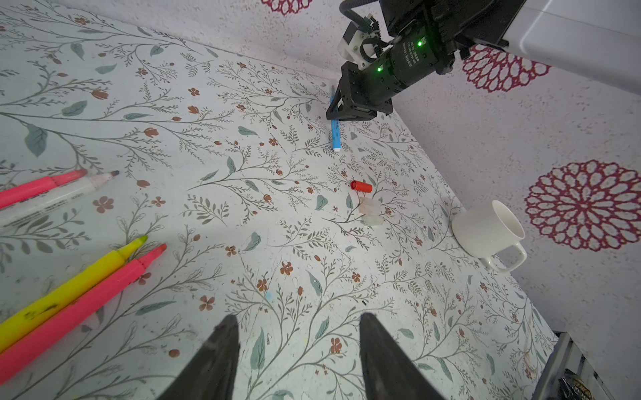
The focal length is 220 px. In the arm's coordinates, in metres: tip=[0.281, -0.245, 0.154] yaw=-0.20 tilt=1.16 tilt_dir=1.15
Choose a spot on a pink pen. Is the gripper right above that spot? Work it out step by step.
Pink pen: at (70, 314)
Where the gripper would land: (225, 355)
Offset right in the picture ≈ -0.118 m
Offset up in the picture ≈ 0.020 m
Picture right, in the arm's axes = (cos(yaw), sin(yaw)) = (cos(-0.20), sin(-0.20)) = (0.980, -0.199)
Picture up, in the arm's axes = (-sin(yaw), cos(yaw)) = (0.199, 0.980)
Move = offset right × picture right + offset up × picture up = -0.118 × (0.980, -0.199) + 0.020 × (0.199, 0.980) = (-0.112, 0.043) m
Target = tip + move = (0.281, -0.245) + (-0.112, 0.043) = (0.169, -0.202) m
Length of the move = √((-0.112)² + 0.043²) = 0.120 m
Lined up (within 0.02 m)? 0.120 ≥ 0.02, so no
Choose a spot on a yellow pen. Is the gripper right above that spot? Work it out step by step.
Yellow pen: at (43, 309)
Where the gripper would land: (225, 355)
Offset right in the picture ≈ -0.134 m
Offset up in the picture ≈ 0.022 m
Picture right, in the arm's axes = (cos(yaw), sin(yaw)) = (cos(-0.20), sin(-0.20)) = (0.980, -0.199)
Picture up, in the arm's axes = (-sin(yaw), cos(yaw)) = (0.199, 0.980)
Move = offset right × picture right + offset up × picture up = -0.134 × (0.980, -0.199) + 0.022 × (0.199, 0.980) = (-0.127, 0.048) m
Target = tip + move = (0.281, -0.245) + (-0.127, 0.048) = (0.154, -0.197) m
Length of the move = √((-0.127)² + 0.048²) = 0.136 m
Lined up (within 0.02 m)? 0.136 ≥ 0.02, so no
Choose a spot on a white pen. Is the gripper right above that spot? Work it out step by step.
White pen: at (38, 206)
Where the gripper would land: (225, 355)
Offset right in the picture ≈ -0.175 m
Offset up in the picture ≈ 0.094 m
Picture right, in the arm's axes = (cos(yaw), sin(yaw)) = (cos(-0.20), sin(-0.20)) = (0.980, -0.199)
Picture up, in the arm's axes = (-sin(yaw), cos(yaw)) = (0.199, 0.980)
Move = offset right × picture right + offset up × picture up = -0.175 × (0.980, -0.199) + 0.094 × (0.199, 0.980) = (-0.153, 0.127) m
Target = tip + move = (0.281, -0.245) + (-0.153, 0.127) = (0.128, -0.118) m
Length of the move = √((-0.153)² + 0.127²) = 0.199 m
Lined up (within 0.02 m)? 0.199 ≥ 0.02, so no
